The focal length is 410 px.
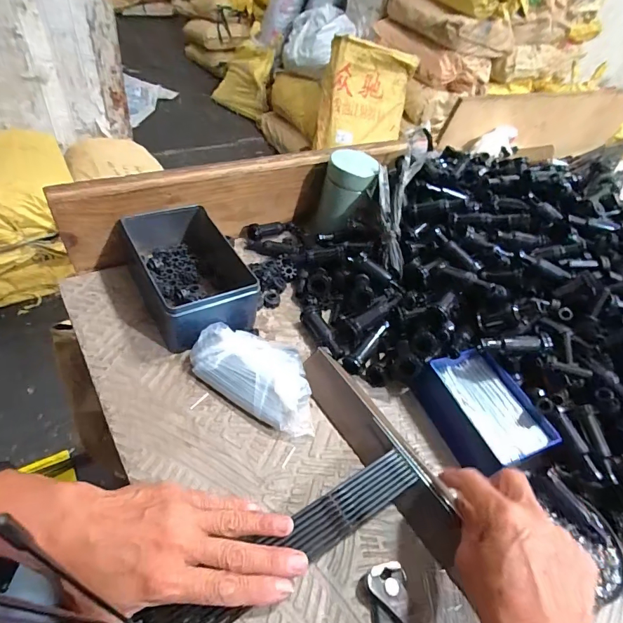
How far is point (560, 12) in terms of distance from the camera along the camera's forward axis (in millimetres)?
1916

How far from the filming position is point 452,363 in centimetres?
42.0

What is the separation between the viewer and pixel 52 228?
1.255m

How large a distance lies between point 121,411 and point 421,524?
266mm

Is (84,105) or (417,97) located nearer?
(84,105)

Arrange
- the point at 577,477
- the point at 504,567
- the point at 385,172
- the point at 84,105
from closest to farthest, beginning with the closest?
1. the point at 504,567
2. the point at 577,477
3. the point at 385,172
4. the point at 84,105

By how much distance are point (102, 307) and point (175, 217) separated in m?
0.129

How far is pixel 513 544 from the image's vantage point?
238 mm

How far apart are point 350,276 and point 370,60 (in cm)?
161.1

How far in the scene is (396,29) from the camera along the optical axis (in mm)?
1815

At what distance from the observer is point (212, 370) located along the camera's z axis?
14.86 inches

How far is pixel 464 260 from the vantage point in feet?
1.437

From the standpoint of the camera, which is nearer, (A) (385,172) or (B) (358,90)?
(A) (385,172)

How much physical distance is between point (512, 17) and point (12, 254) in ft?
7.075

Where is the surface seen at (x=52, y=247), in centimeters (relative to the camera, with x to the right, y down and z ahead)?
(-81.3, -20.2, 128.8)

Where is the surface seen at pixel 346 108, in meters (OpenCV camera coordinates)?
(0.158, -0.904, 1.823)

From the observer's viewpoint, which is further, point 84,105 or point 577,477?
point 84,105

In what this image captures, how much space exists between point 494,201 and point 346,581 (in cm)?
43.1

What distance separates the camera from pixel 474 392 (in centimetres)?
40.5

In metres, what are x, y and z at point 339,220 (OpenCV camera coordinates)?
(0.037, -0.121, 0.544)

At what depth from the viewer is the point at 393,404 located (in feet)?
1.353

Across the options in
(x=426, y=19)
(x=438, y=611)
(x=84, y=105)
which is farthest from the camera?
(x=426, y=19)

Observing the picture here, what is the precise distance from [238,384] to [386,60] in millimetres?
1811
